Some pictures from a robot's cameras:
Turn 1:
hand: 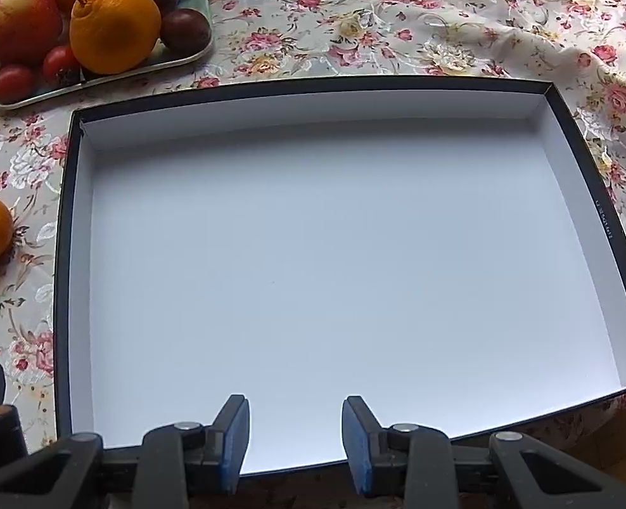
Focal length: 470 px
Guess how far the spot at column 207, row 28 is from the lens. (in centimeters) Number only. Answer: 31.9
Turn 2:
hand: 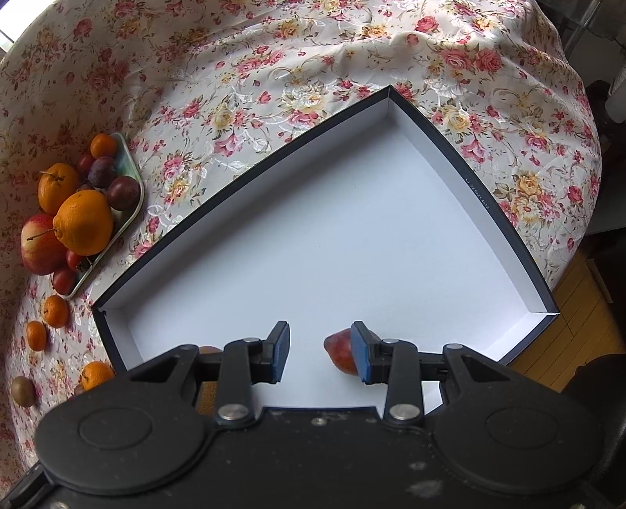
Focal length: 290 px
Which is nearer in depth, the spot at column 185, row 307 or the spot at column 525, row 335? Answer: spot at column 525, row 335
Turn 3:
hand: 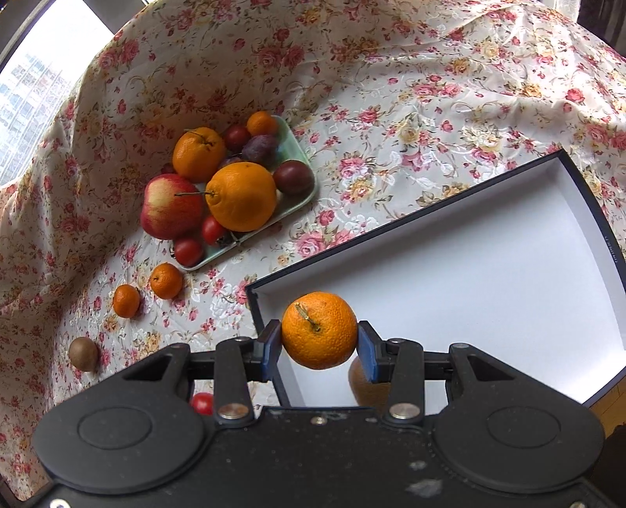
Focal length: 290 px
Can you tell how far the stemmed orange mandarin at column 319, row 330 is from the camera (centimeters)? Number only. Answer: 12.0
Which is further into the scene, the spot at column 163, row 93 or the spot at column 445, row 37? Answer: spot at column 445, row 37
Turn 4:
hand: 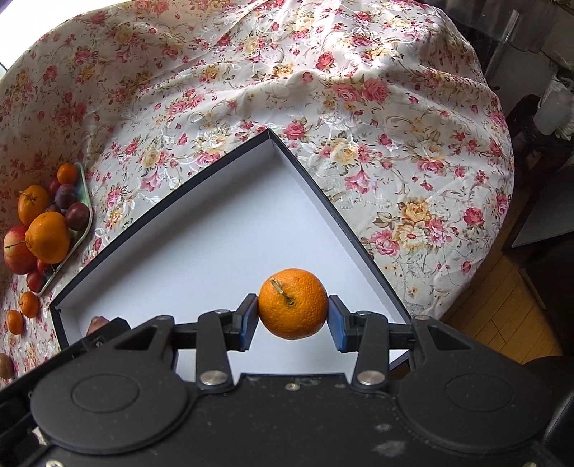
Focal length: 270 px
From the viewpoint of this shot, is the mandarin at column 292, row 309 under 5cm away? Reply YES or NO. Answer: NO
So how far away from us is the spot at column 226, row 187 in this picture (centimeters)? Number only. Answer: 24.8
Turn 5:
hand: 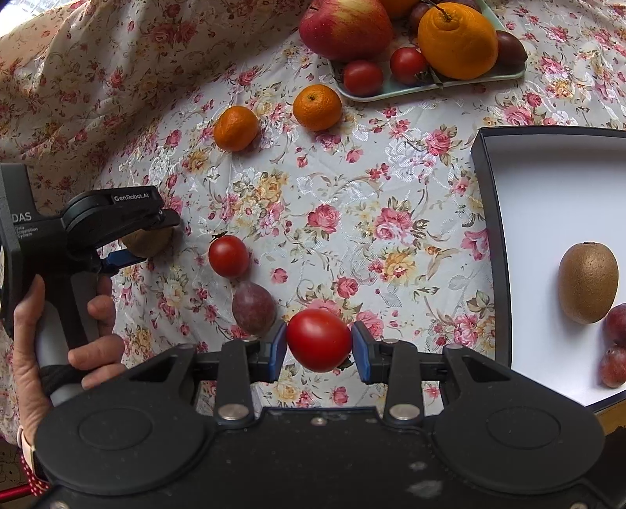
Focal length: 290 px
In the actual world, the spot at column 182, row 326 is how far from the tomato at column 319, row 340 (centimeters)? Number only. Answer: 20.1
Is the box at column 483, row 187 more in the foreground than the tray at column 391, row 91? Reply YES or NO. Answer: YES
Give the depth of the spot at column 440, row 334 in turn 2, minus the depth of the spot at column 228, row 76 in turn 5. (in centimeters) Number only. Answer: -7.0
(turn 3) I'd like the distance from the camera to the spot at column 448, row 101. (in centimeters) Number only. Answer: 26.9
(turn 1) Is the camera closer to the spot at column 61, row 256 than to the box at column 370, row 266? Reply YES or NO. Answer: YES
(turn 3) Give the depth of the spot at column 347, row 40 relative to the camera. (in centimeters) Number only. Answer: 30.6
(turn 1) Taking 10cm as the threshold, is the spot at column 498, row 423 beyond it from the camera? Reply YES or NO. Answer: YES
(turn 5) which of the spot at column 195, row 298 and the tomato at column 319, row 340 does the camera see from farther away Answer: spot at column 195, row 298
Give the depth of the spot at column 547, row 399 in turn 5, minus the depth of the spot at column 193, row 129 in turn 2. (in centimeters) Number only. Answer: -21.7
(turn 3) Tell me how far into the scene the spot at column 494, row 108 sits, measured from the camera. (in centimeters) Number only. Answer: 24.4
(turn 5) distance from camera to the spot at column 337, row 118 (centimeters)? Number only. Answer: 22.0
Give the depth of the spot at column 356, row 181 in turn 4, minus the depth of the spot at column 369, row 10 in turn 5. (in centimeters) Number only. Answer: 8.1
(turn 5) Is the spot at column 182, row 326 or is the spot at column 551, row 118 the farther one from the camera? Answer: spot at column 182, row 326
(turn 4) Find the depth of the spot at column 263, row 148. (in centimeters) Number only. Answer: 23.4
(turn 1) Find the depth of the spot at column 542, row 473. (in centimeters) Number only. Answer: 7.5
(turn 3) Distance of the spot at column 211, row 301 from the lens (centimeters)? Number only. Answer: 29.2
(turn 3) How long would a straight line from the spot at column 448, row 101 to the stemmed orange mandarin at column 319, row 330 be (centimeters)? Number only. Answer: 28.9
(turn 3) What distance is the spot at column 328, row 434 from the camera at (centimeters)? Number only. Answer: 5.0
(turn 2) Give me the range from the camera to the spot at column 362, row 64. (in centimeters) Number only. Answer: 23.5
